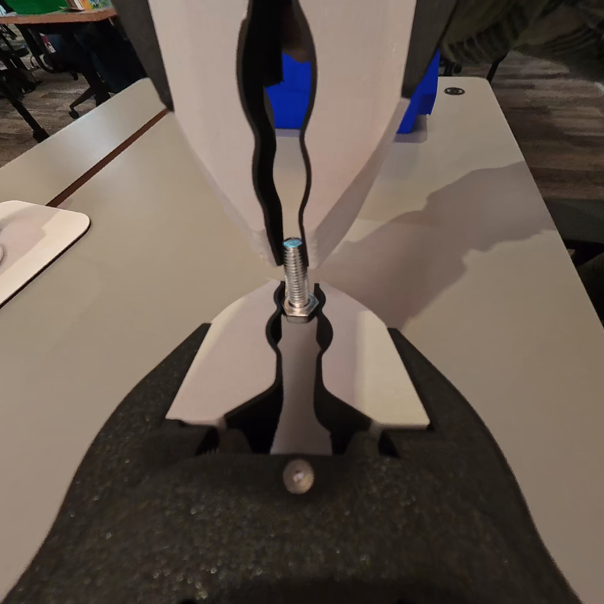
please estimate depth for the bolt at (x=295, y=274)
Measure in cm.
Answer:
About 10.1 centimetres.
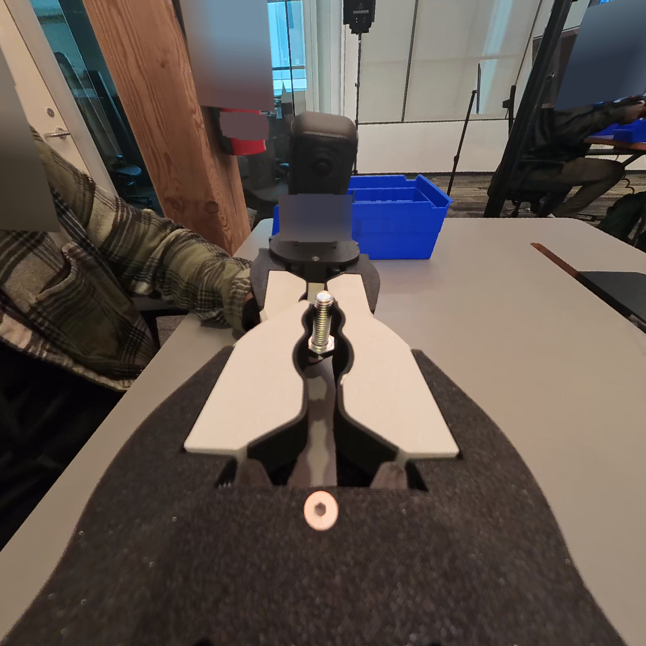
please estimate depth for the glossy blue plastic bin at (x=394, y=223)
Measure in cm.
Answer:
About 44.7 centimetres.
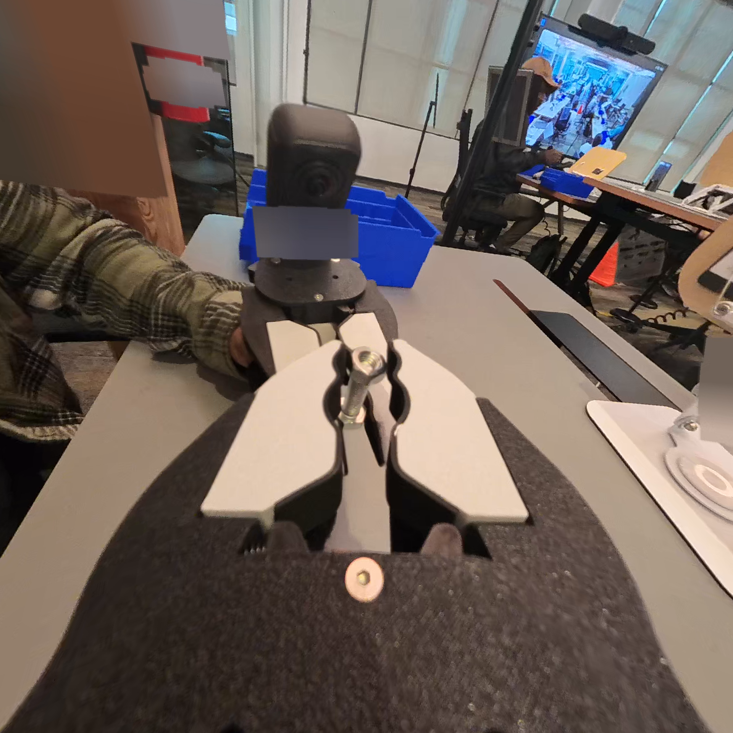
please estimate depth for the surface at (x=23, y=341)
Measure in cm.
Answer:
About 28.9 centimetres.
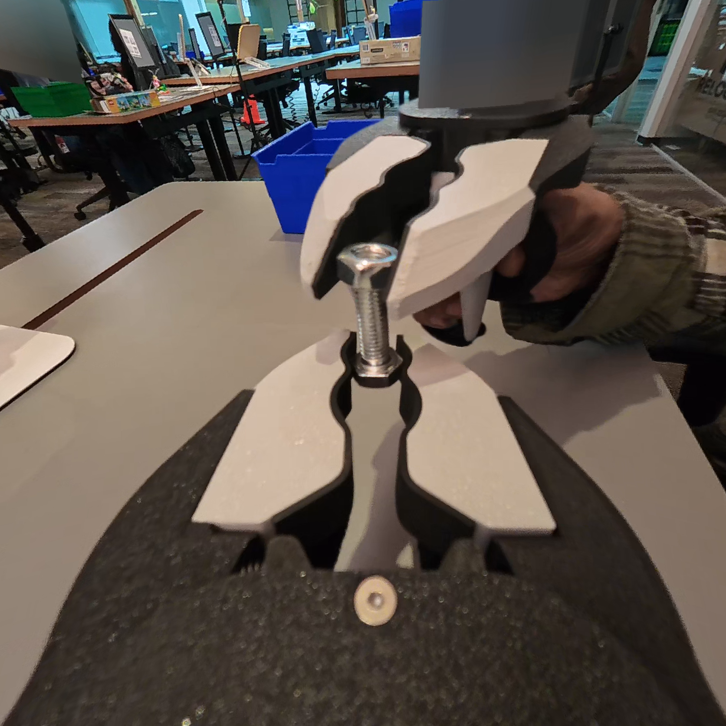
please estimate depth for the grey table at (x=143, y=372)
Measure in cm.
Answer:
About 31.3 centimetres.
